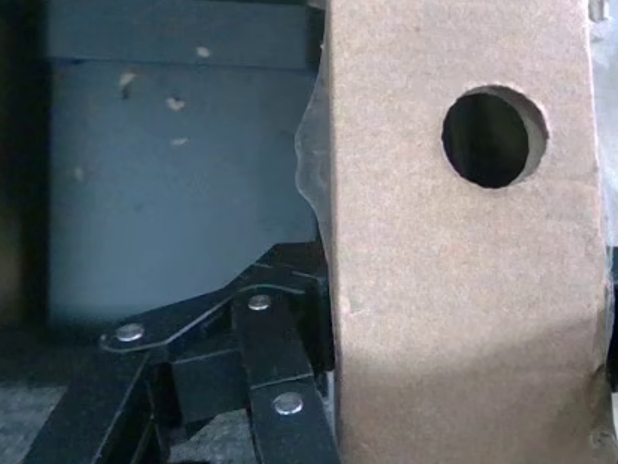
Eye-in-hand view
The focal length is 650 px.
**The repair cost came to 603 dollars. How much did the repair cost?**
The repair cost 603 dollars.

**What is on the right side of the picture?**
It is a brown cardboard box or piece with a round hole in it.

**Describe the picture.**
A black jointed gripper is at the bottom, next to a brown cardboard piece with a round hole, with a dark blue-grey surface marked by pale specks at the upper left.

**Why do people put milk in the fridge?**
People keep milk in the fridge because the cold slows spoiling.

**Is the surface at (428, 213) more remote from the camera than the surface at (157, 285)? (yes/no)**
no

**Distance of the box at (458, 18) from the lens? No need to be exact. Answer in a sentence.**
The distance from the camera to the box at (458, 18) comes out to 0.11 meters.

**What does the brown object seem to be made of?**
It seems to be made of cardboard.

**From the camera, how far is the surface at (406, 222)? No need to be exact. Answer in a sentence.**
The surface at (406, 222) appears at a camera distance of 0.11 meters.

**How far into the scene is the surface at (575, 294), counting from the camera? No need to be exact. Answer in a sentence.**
The camera is separated from the surface at (575, 294) by 0.11 meters.

